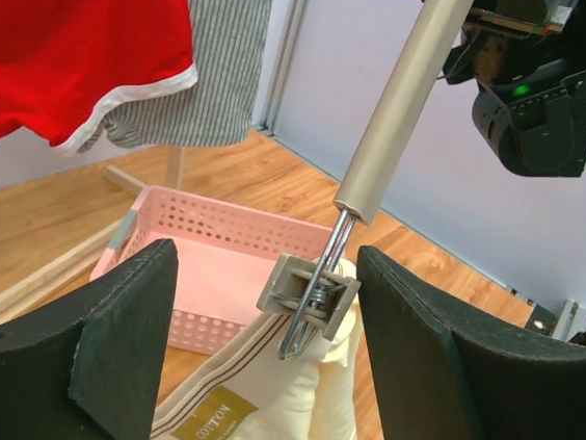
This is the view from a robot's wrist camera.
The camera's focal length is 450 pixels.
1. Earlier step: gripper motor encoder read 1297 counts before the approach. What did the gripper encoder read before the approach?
It read 1297 counts.
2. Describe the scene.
Two black gripper fingers reach towards a small greyish clip with a metal spring, next to a tan rod and a cream cloth. A pink plastic basket sits behind them on a wood-look surface, with red and striped fabric hanging at the upper left. Part of a black robotic device is visible at the upper right.
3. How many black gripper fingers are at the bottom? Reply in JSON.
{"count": 2}
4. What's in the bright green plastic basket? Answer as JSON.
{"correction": "The plastic basket is pink, not green.", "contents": "No items can be seen in the visible part of it."}
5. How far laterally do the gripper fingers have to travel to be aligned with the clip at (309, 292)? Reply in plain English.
0.6 in to the right, more or less.
